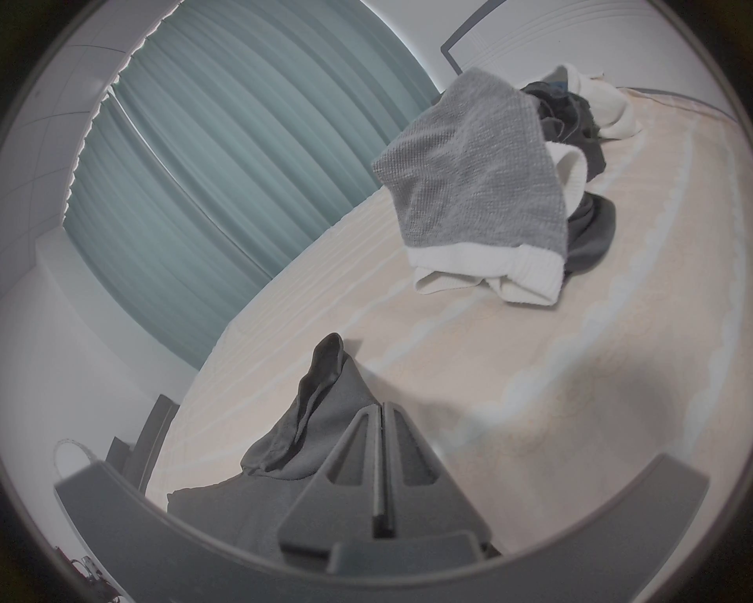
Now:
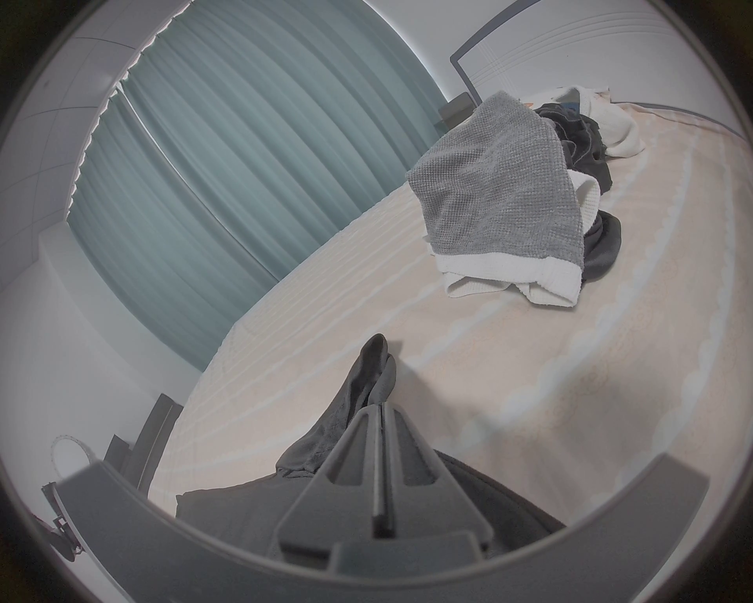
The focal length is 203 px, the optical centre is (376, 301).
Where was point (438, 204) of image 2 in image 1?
[406, 192]
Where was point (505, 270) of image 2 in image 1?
[473, 262]
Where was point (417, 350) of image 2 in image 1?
[378, 352]
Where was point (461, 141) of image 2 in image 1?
[431, 123]
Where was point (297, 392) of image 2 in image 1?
[269, 393]
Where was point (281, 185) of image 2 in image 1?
[273, 182]
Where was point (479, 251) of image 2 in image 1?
[448, 241]
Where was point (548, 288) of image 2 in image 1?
[521, 282]
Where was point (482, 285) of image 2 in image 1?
[453, 280]
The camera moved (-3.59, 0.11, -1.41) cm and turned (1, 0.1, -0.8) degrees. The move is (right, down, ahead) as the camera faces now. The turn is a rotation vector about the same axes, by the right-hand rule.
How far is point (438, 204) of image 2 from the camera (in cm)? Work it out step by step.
In image 1: (406, 192)
Lens distortion: too large to triangulate
Depth by eye ≈ 20.6 cm
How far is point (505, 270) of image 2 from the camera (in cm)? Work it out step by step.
In image 1: (473, 262)
Lens distortion: too large to triangulate
Depth by eye ≈ 14.4 cm
